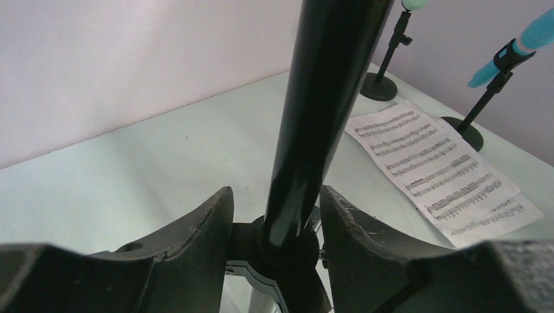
1. how far is the hand from the pole at x=341, y=23 at the finger tips
[mm] Number only.
96
